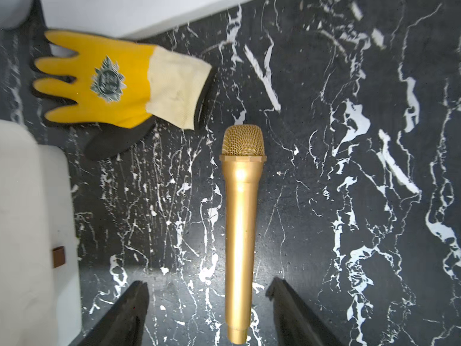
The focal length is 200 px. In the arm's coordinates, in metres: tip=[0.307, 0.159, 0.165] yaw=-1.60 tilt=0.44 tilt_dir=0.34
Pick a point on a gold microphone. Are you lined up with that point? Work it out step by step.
Gold microphone: at (241, 227)
Where the gripper would land: (230, 221)
Error right in the image: about 0.012 m
Error up in the image: about -0.005 m
Image right, in the arm's axes = (cos(yaw), sin(yaw)) = (cos(-1.60), sin(-1.60)) = (-0.029, -1.000)
Image up, in the arm's axes = (-sin(yaw), cos(yaw)) = (1.000, -0.029)
Move = error right * image right + error up * image up = 0.012 * (-0.029, -1.000) + (-0.005) * (1.000, -0.029) = (-0.005, -0.012) m
Goal = tip + move = (0.307, 0.159) + (-0.005, -0.012) = (0.302, 0.147) m
Distance to move = sqrt((-0.005)^2 + (-0.012)^2) = 0.013 m
Lined up (within 0.02 m)? 0.013 < 0.02, so yes
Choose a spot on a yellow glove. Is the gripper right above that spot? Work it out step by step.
Yellow glove: at (106, 86)
Where the gripper would land: (230, 221)
Error right in the image: about -0.148 m
Error up in the image: about 0.143 m
Image right, in the arm's axes = (cos(yaw), sin(yaw)) = (cos(-1.60), sin(-1.60)) = (-0.029, -1.000)
Image up, in the arm's axes = (-sin(yaw), cos(yaw)) = (1.000, -0.029)
Move = error right * image right + error up * image up = -0.148 * (-0.029, -1.000) + 0.143 * (1.000, -0.029) = (0.147, 0.144) m
Goal = tip + move = (0.307, 0.159) + (0.147, 0.144) = (0.454, 0.303) m
Distance to move = sqrt(0.147^2 + 0.144^2) = 0.206 m
Lined up (within 0.02 m)? 0.206 >= 0.02, so no
